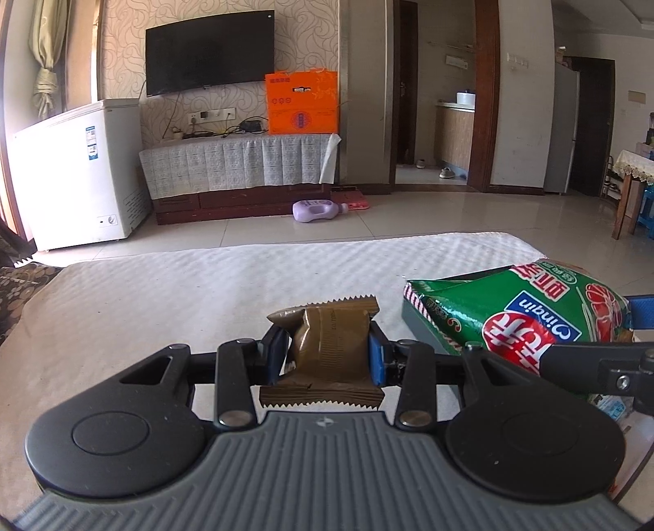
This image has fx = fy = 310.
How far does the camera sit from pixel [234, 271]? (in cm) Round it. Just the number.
42
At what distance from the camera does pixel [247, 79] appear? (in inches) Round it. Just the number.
69
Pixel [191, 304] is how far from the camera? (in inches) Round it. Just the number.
14
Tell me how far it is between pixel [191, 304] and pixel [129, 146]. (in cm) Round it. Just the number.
177
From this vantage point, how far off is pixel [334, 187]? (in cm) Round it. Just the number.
214
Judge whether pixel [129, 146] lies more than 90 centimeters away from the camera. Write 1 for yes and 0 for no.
1
